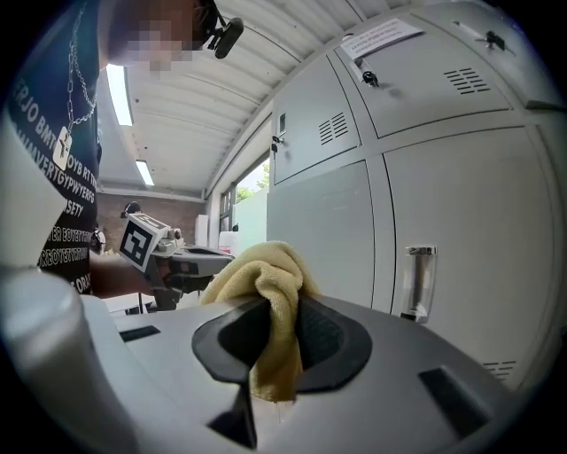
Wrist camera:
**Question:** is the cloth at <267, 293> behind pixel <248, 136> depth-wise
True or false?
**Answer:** False.

